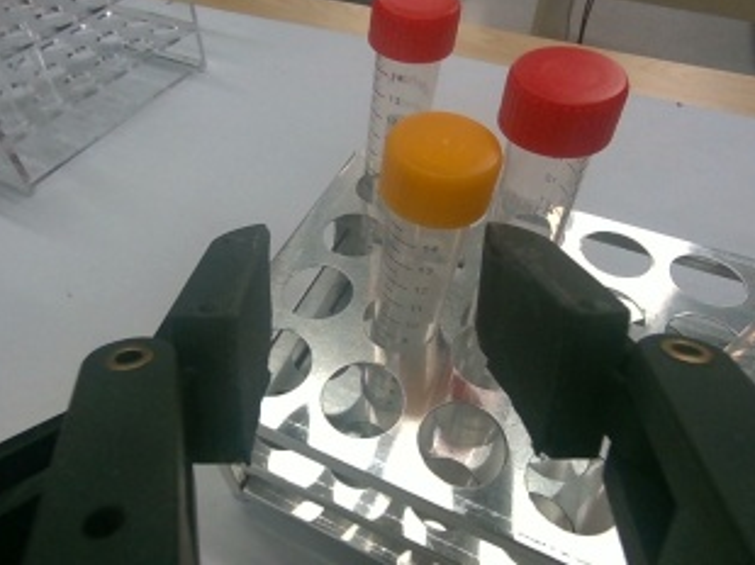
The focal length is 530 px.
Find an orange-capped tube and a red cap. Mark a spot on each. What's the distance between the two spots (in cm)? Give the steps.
Orange-capped tube: pixel (444, 157), depth ≈ 9.0 cm
Red cap: pixel (566, 91), depth ≈ 9.1 cm
Difference across the image ≈ 2.4 cm
Depth difference = 9.1 − 9.0 = 0.1 cm
Total distance = √(difference across the image² + depth difference²) = √(2.4² + 0.1²) = 2.4 cm
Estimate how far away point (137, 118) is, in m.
0.332
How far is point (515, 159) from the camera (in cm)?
10.3
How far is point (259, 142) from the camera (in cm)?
31.4
